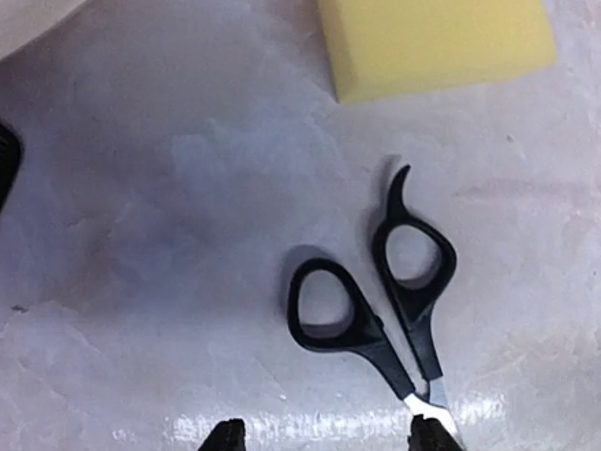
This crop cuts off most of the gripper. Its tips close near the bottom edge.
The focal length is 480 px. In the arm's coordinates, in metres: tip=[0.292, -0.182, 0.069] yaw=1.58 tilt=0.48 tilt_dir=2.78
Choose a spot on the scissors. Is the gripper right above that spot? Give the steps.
Scissors: pixel (362, 336)
Where the gripper would land: (291, 351)
Gap right in the picture ≈ 0.024 m
Gap up in the picture ≈ 0.005 m
Picture right, in the arm's axes = (cos(yaw), sin(yaw)) = (cos(1.58), sin(1.58)) = (-0.009, 1.000)
Picture up, in the arm's axes = (-sin(yaw), cos(yaw)) = (-1.000, -0.009)
Move = gap right × picture right + gap up × picture up = 0.024 × (-0.009, 1.000) + 0.005 × (-1.000, -0.009) = (-0.005, 0.024) m
Target = tip + move = (0.292, -0.182) + (-0.005, 0.024) = (0.287, -0.158) m
Length of the move = √((-0.005)² + 0.024²) = 0.025 m
Lined up (within 0.02 m)? 0.025 ≥ 0.02, so no
